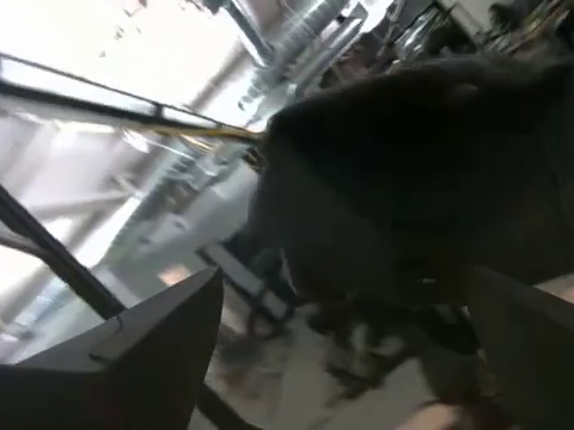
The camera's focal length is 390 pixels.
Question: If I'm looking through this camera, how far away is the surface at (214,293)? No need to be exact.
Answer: Depth: 0.10 metres.

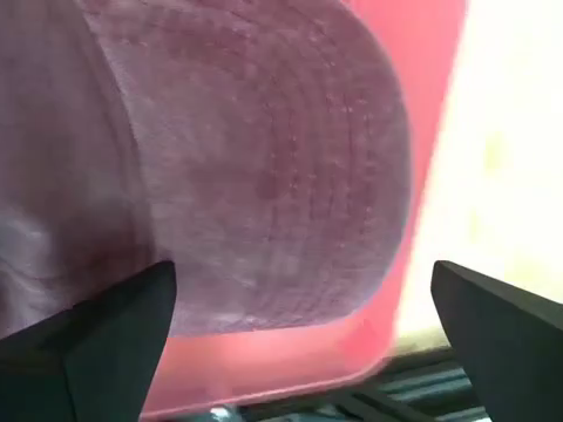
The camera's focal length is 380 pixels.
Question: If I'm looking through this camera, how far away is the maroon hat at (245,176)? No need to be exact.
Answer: Depth: 0.11 metres.

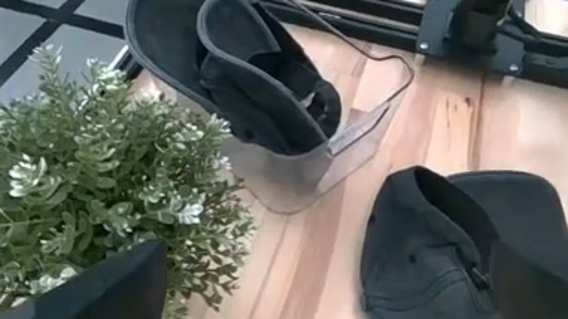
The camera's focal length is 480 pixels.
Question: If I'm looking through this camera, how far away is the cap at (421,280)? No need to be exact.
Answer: Depth: 0.41 metres.

